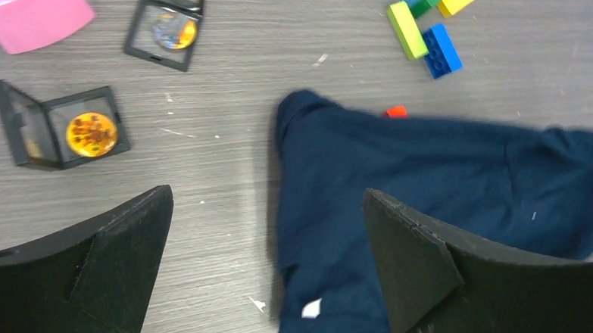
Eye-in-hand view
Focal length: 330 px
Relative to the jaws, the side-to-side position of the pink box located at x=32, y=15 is 0.213 metres left.
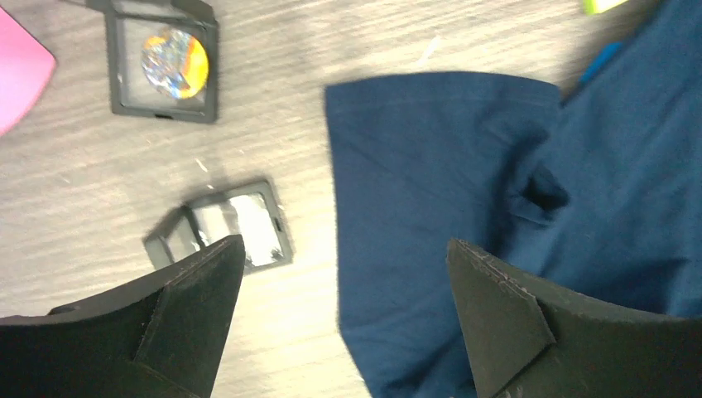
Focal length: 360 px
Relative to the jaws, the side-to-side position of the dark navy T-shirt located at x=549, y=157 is 0.158 metres right.
